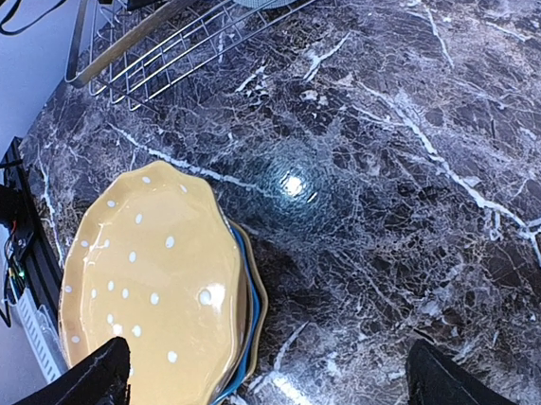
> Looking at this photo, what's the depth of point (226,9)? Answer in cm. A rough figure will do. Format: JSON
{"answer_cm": 36}
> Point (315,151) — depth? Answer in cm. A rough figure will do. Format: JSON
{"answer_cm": 26}
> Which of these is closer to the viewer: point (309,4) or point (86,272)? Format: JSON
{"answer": "point (86,272)"}
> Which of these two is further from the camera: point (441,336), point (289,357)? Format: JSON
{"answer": "point (289,357)"}
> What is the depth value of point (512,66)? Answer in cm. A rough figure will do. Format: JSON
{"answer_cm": 21}
